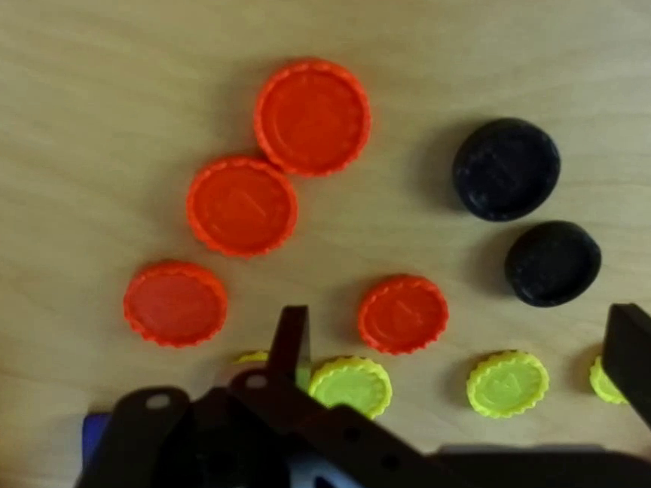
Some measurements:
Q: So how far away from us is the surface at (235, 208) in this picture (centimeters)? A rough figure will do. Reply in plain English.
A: The camera is separated from the surface at (235, 208) by 16cm.
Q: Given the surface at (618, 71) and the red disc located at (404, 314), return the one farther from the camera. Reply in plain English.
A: In terms of distance to the camera, between the surface at (618, 71) and the red disc located at (404, 314) the larger belongs to the red disc located at (404, 314).
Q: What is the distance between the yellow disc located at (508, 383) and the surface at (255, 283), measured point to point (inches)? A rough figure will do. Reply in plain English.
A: A string stretched from the yellow disc located at (508, 383) to the surface at (255, 283) would measure 4in.
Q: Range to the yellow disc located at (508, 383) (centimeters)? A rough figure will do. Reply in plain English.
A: The distance between the lens and the yellow disc located at (508, 383) is 21cm.
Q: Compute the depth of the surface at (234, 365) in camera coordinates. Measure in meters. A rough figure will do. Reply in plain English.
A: The z-distance from the camera to the surface at (234, 365) is 0.20m.
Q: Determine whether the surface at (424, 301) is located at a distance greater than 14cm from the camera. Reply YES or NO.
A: YES.
